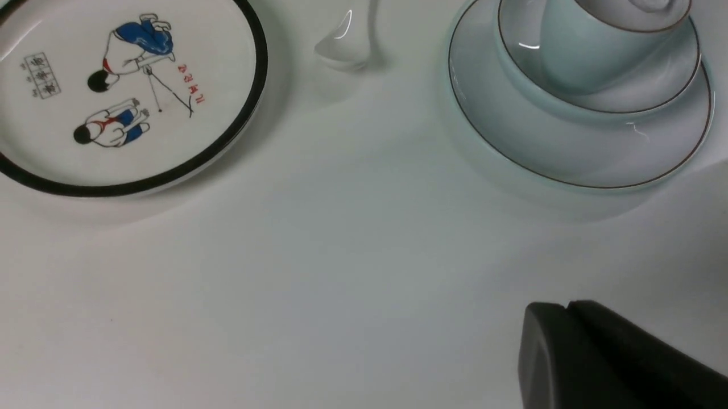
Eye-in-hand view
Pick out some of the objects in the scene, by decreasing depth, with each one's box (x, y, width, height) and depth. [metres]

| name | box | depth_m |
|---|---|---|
| white ceramic spoon | [315, 0, 57, 71] | 0.365 |
| white plate with black rim | [0, 0, 268, 197] | 0.339 |
| light blue saucer | [448, 0, 267, 190] | 0.338 |
| light blue bowl | [493, 0, 202, 124] | 0.309 |
| light blue cup | [540, 0, 152, 94] | 0.292 |

